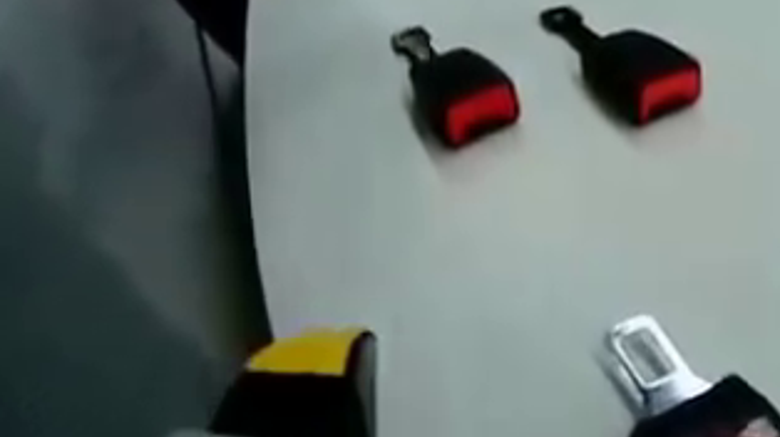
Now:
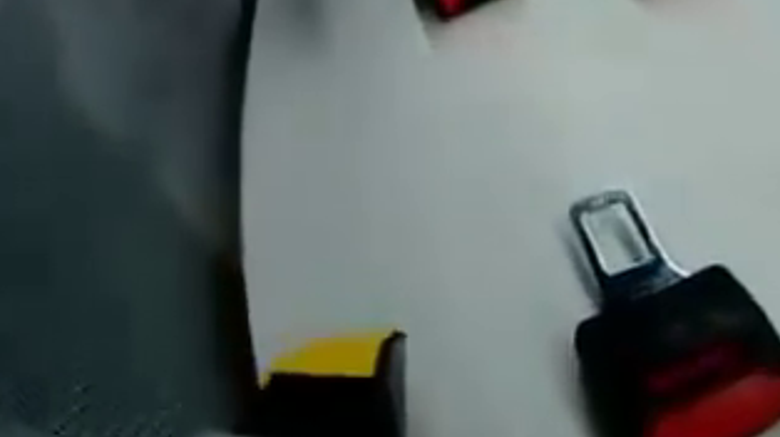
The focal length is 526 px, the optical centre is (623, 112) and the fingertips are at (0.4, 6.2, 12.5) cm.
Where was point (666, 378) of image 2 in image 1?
out of view
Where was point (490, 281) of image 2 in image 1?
[539, 397]
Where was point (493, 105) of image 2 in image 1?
[511, 238]
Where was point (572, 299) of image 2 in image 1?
[615, 410]
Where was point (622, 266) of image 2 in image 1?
[655, 381]
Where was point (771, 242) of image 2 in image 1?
[761, 350]
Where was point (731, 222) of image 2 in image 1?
[729, 336]
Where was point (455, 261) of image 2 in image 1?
[504, 380]
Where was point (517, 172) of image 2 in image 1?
[541, 299]
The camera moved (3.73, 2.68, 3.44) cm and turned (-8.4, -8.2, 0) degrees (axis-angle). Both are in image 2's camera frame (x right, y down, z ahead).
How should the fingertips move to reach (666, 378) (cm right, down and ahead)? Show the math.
Match in image 1: out of view, so can't triangulate
Depth by eye ~ 10.8 cm
Right of the camera ~ 1.0 cm
Down from the camera ~ 6.0 cm
From the fingertips = (right, down, depth) - fingertips = (1.0, 6.0, 10.8) - (0.4, 6.2, 12.5) = (0.6, -0.2, -1.7) cm
Would closing now pinch that exact spot? yes
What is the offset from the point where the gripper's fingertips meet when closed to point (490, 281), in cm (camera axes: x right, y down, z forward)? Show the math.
Match in image 1: (539, 397)
Lens distortion: large, but it mostly cancels out here
Corrected for the turn = (539, 397) rotated by (8.4, 8.2, 0) degrees = (618, 301)
Shift in x = 618 - 490 = 128 px
Pixels from centre = 618 - 623 = -5 px
Depth = (focal length * move right - pixels from centre * move ahead) / shift = (526 * 3.73 - (-5) * 3.44) / 128 = (1961.98 - (-17.2)) / 128 = 1979.18 / 128 = 15.5 cm
Right of the camera ~ -4.2 cm
Down from the camera ~ 5.3 cm
From the fingertips = (right, down, depth) - fingertips = (-4.2, 5.3, 15.5) - (0.4, 6.2, 12.5) = (-4.6, -0.9, 3.0) cm
Would closing now pinch that exact spot? no
